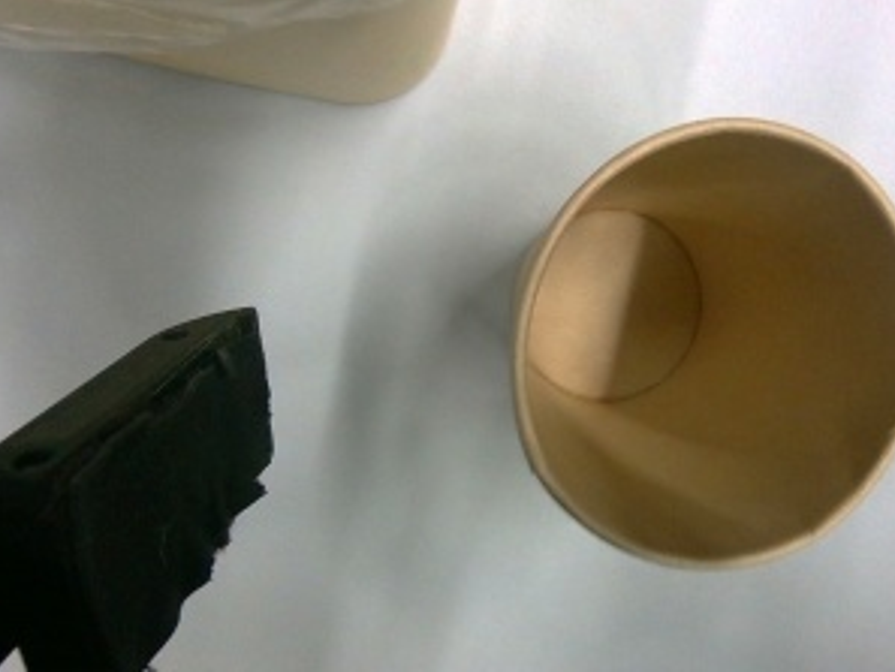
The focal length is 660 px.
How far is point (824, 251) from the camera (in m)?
0.13
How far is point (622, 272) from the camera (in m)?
0.18
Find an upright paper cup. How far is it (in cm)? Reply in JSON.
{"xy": [724, 336], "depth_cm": 17.3}
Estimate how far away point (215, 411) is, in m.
0.08
